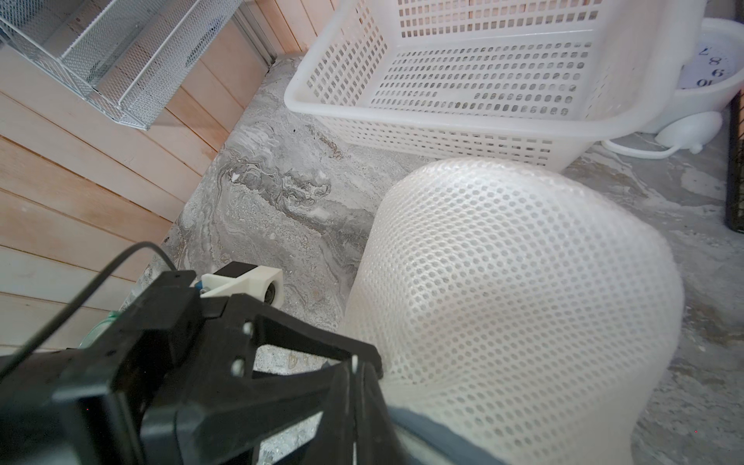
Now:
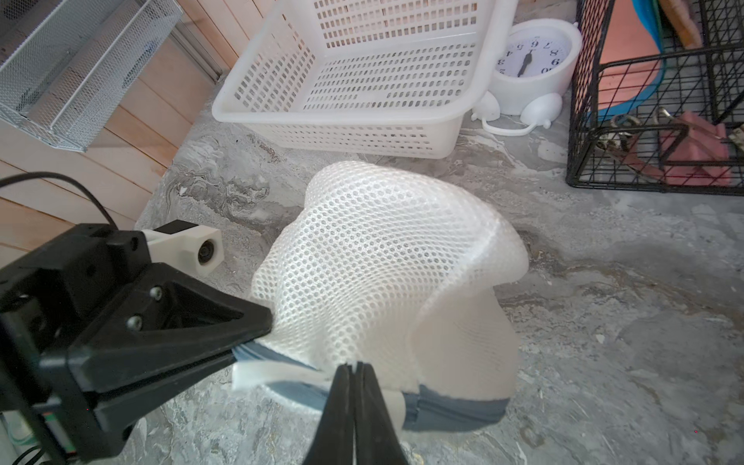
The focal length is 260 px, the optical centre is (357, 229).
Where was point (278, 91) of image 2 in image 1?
[348, 82]
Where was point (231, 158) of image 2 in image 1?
[288, 149]
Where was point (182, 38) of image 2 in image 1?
[242, 17]
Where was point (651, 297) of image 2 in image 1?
out of view
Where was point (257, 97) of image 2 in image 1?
[328, 86]
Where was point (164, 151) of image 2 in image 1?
[215, 133]
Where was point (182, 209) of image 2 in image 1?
[234, 196]
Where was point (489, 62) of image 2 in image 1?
[670, 71]
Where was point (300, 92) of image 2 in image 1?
[369, 84]
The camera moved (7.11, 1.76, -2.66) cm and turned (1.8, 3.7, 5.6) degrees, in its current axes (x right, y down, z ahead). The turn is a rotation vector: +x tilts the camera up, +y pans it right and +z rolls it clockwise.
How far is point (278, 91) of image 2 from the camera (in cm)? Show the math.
Match in image 1: (348, 82)
Lens distortion: small, but non-square pixels can throw off triangulation
Depth: about 42.8 cm
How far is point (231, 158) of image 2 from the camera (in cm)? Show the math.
Match in image 1: (288, 149)
Lens distortion: small
Without the rotation = (288, 149) rotated by (-1.8, -3.7, -5.6) degrees = (263, 164)
Parallax in x = 263 - 231 = 32 px
Pixels from centre = 263 - 357 = -94 px
Depth = (focal length * move right - pixels from centre * move ahead) / parallax = (260 * 7.11 - (-94) * (-2.66)) / 32 = (1848.6 - 250.04) / 32 = 1598.56 / 32 = 50.0 cm
